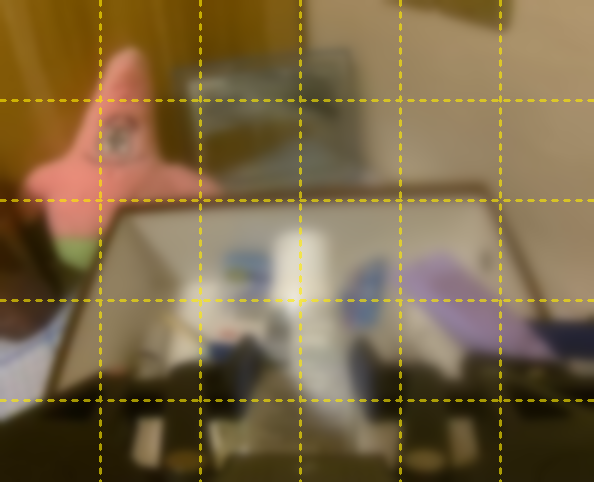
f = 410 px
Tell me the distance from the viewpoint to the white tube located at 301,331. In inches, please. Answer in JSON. {"result_in": 5.8}
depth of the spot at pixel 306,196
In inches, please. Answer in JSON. {"result_in": 13.8}
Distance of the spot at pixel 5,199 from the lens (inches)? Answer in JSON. {"result_in": 13.3}
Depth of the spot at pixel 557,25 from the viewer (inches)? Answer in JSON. {"result_in": 9.9}
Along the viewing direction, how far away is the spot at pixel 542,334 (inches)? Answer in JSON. {"result_in": 6.4}
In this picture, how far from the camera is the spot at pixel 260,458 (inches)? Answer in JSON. {"result_in": 2.4}
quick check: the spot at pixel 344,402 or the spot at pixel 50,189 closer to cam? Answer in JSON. {"result": "spot at pixel 344,402"}
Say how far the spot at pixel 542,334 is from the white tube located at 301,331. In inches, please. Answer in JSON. {"result_in": 4.5}
